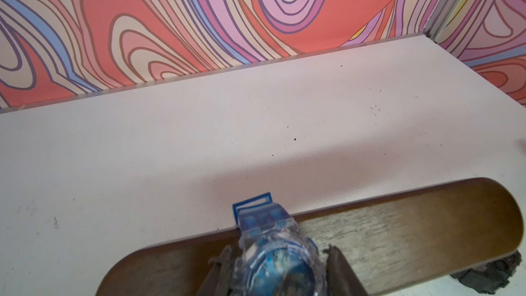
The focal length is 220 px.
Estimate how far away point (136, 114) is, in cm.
36.9
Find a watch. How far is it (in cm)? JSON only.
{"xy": [280, 283], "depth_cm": 7.9}
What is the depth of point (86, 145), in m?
0.328
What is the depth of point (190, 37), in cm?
42.1
